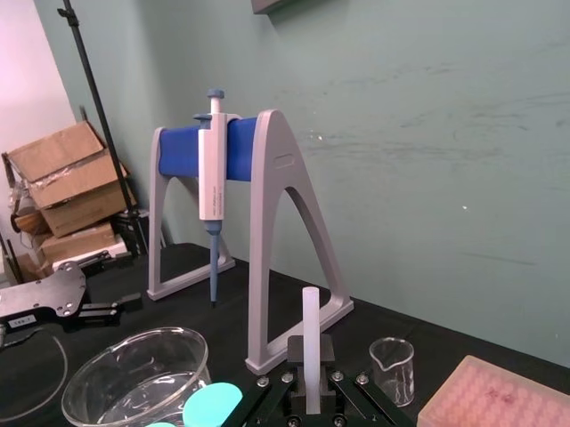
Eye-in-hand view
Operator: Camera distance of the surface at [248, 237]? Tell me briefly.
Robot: Around 117.6cm.
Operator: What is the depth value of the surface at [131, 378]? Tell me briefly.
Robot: Estimated at 27.5cm.
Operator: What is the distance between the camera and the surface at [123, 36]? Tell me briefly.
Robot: The camera is 134.2cm from the surface at [123, 36].
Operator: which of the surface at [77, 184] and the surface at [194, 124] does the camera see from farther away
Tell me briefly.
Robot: It would be the surface at [77, 184].
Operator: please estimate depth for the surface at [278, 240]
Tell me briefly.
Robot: The surface at [278, 240] sits about 102.6cm away.
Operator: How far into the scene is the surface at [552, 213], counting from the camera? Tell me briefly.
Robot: It's about 51.7cm away.
